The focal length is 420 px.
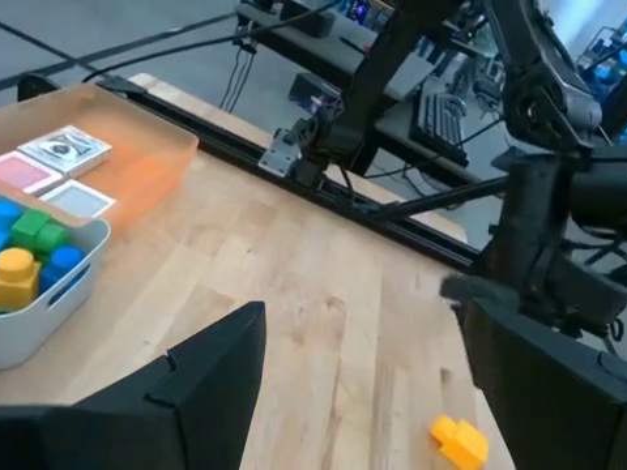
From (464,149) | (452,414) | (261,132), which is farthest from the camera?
(464,149)

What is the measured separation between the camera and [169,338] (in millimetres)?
427

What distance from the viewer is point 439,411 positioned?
49.2 cm

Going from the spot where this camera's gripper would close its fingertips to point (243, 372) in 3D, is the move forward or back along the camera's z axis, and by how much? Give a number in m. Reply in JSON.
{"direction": "back", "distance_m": 0.023}

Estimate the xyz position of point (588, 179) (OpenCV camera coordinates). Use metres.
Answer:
(0.213, -0.043, 0.320)

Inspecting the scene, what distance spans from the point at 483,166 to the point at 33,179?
3.014 feet

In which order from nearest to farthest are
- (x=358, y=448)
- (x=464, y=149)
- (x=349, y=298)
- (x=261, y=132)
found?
(x=358, y=448) → (x=349, y=298) → (x=261, y=132) → (x=464, y=149)

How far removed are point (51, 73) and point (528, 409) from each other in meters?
2.79

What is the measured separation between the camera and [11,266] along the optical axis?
350 millimetres

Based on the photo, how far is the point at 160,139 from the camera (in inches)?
25.06

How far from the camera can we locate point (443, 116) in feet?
3.67

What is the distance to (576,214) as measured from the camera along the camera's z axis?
0.33 metres

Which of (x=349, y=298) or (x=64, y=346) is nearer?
(x=64, y=346)

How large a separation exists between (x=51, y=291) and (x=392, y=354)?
38.1 centimetres

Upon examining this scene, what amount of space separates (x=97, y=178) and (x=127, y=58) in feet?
8.67

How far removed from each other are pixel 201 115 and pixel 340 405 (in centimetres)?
59.6

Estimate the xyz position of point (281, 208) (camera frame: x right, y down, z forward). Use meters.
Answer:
(-0.051, -0.043, 0.683)

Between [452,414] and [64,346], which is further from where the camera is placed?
[452,414]

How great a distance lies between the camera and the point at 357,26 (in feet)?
4.17

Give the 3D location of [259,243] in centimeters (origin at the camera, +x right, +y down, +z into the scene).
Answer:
(-7.5, 1.2, 59.5)

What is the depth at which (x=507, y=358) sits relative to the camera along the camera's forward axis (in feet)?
0.27

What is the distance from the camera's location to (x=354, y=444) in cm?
41.7

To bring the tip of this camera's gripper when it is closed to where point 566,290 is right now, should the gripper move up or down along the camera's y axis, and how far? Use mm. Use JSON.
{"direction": "down", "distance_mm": 25}

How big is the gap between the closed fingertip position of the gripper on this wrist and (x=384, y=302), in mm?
511

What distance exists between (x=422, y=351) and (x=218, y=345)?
0.52m

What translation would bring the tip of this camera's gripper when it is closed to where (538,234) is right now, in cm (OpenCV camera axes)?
(17.5, -2.1, 23.8)

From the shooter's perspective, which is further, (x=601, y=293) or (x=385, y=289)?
(x=385, y=289)
